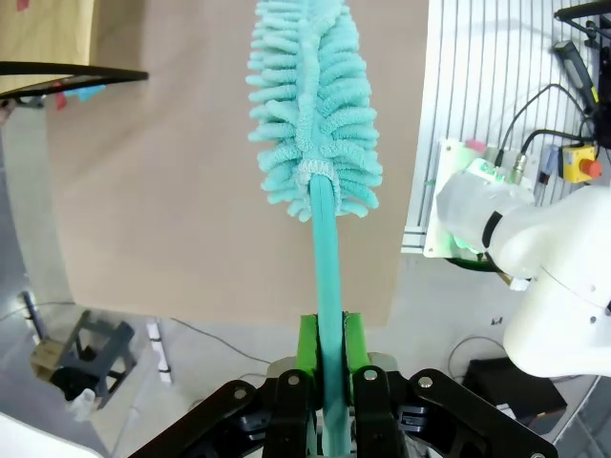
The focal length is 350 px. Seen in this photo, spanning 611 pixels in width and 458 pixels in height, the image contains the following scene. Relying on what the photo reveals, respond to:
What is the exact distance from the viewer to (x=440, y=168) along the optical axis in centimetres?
62.1

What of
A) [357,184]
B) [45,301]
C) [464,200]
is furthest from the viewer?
[45,301]

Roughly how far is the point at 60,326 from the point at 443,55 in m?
2.300

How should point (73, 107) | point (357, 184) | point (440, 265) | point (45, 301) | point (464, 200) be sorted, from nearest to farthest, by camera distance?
point (357, 184), point (73, 107), point (464, 200), point (440, 265), point (45, 301)

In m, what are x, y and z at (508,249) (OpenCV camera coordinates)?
(0.276, 0.020, 0.429)

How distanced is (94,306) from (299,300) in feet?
1.293

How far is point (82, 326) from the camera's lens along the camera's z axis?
1550 millimetres

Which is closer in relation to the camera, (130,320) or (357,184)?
(357,184)

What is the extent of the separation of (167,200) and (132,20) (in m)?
0.285

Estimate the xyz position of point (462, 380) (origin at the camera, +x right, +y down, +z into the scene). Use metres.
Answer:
(0.910, 0.864, 1.810)

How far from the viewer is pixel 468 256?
663mm

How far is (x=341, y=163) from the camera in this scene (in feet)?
0.492

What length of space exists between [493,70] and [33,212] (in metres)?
2.028

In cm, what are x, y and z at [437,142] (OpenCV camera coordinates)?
(24.1, -17.5, 61.0)

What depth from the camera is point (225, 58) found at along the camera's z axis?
423 mm

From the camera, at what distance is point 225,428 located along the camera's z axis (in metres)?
0.089

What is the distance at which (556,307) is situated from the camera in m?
0.314

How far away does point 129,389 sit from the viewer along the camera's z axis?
184.2 centimetres

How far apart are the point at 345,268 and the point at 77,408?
59.72 inches

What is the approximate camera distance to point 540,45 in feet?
1.726

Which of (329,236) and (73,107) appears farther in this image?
(73,107)

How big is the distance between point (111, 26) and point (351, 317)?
530 millimetres

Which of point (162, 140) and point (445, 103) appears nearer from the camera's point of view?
point (162, 140)
